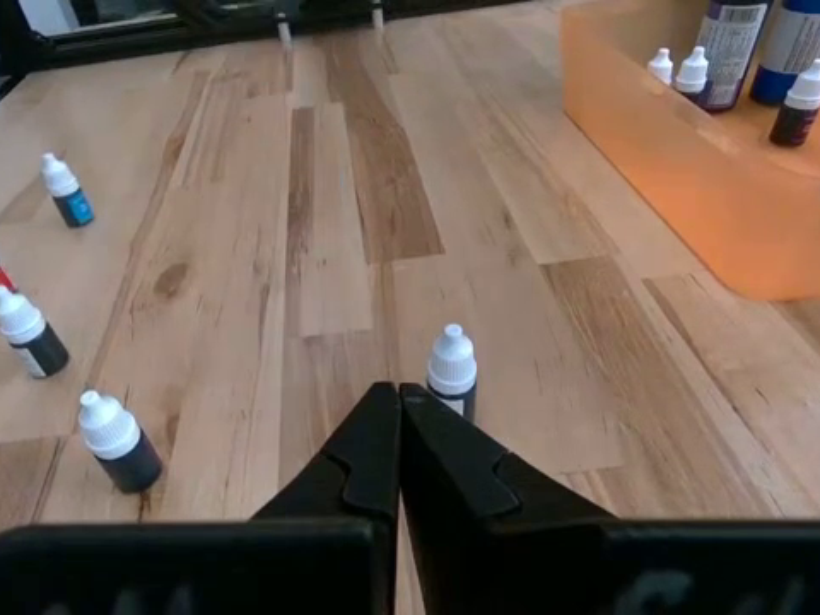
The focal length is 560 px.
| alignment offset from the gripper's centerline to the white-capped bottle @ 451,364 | right: 2.7 cm and down: 3.1 cm |
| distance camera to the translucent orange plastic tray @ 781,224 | 22.4 cm |
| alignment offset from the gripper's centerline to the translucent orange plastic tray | right: 16.7 cm and up: 0.9 cm |
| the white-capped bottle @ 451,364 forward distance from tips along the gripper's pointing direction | 8.0 cm |
